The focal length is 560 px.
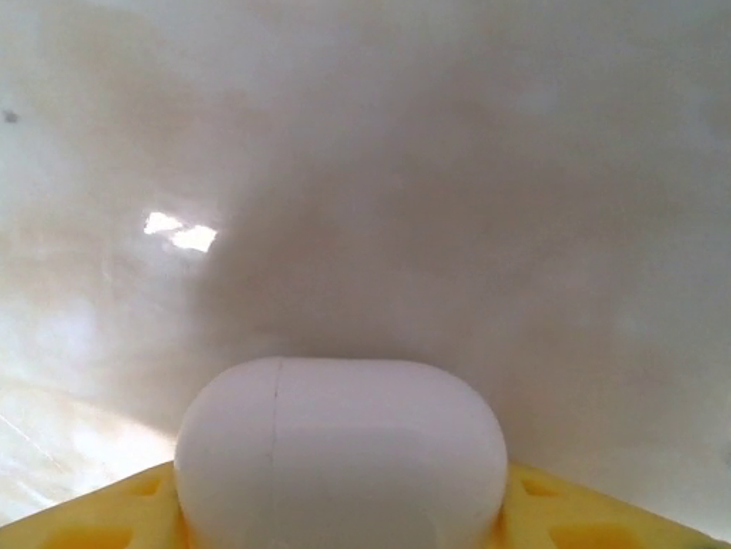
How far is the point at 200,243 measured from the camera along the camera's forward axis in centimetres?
8.1

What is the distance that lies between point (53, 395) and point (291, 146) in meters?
0.07

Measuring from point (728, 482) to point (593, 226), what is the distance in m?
0.05

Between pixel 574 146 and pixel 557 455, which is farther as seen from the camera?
pixel 557 455

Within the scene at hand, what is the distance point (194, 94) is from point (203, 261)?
0.079 feet

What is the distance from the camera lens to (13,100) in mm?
75

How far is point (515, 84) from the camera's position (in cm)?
6.6

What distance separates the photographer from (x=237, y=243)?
0.08 meters

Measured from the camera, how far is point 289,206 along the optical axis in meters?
0.08

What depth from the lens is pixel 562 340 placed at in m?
0.08

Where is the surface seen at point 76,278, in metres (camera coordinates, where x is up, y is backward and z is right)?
(-0.001, -0.087, -0.046)

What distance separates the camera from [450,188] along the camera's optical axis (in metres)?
0.07

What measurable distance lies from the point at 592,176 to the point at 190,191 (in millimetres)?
53

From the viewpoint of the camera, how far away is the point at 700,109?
0.06m

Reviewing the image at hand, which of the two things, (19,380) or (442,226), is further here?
(19,380)

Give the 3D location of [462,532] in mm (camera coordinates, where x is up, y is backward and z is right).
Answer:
(-32, -70, 12)

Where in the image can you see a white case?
[341,474]
